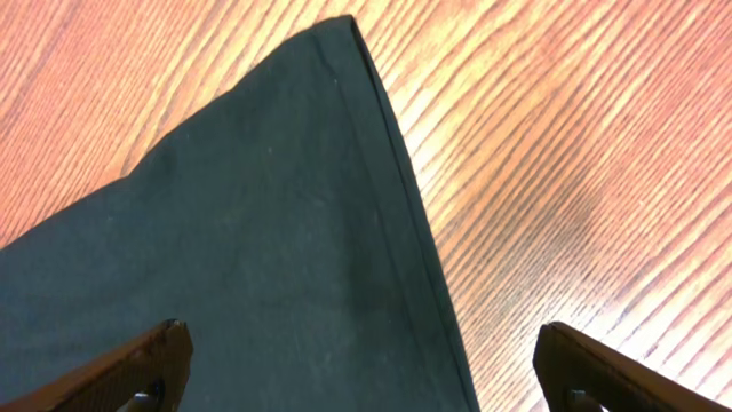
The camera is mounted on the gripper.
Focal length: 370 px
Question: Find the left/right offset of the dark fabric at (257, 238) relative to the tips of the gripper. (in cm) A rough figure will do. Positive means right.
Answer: -6

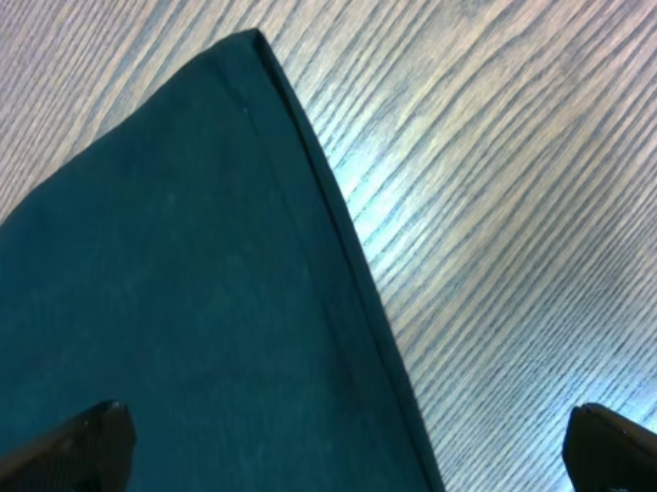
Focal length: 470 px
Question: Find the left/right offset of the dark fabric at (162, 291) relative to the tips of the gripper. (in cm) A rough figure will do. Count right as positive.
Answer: -9

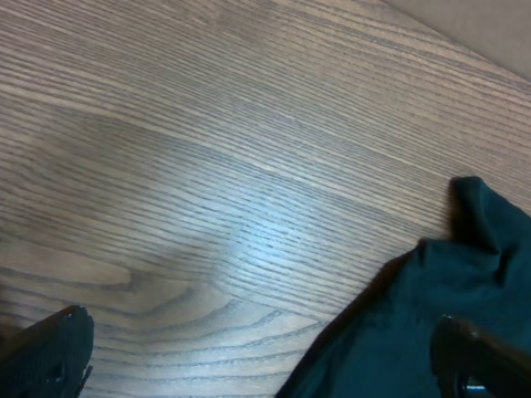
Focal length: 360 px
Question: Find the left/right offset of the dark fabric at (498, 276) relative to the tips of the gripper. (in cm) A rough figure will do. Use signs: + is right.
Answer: +19

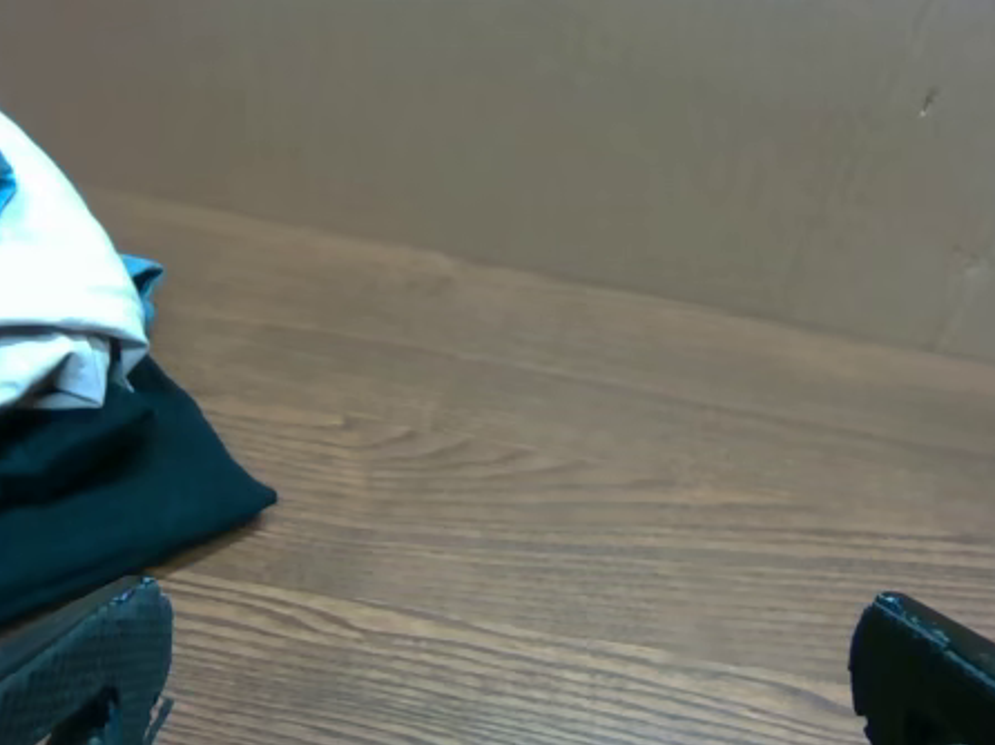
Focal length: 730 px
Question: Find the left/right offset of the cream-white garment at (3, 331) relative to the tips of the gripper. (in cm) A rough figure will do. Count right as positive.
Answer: -18

